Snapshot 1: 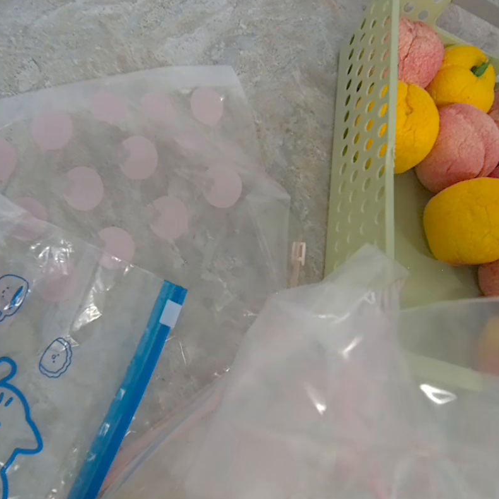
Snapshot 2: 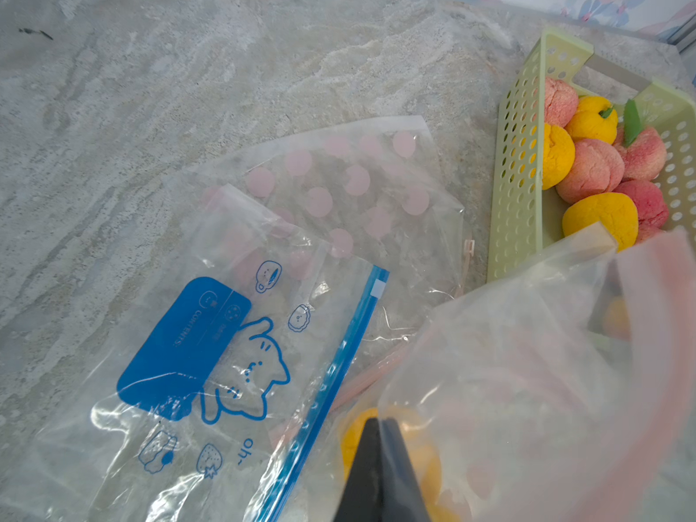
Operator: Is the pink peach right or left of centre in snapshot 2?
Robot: Right.
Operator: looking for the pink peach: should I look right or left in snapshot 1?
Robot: Right.
